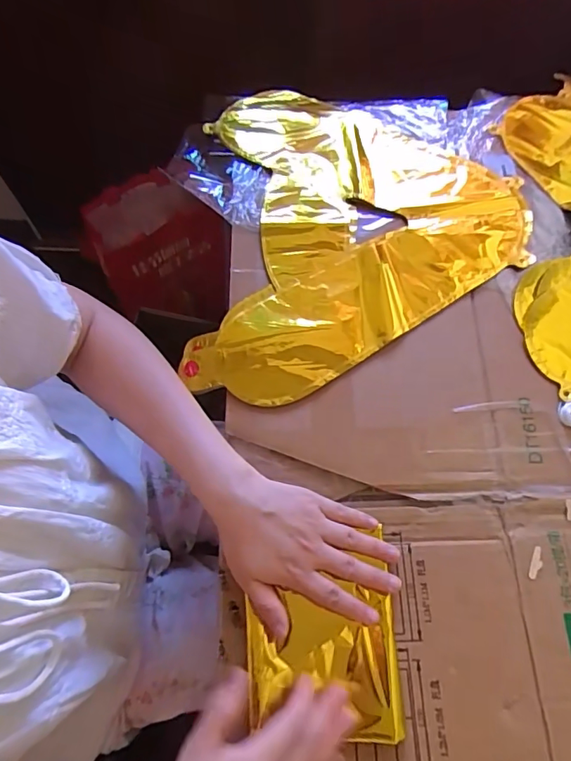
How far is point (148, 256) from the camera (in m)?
0.98
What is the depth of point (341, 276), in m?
0.52
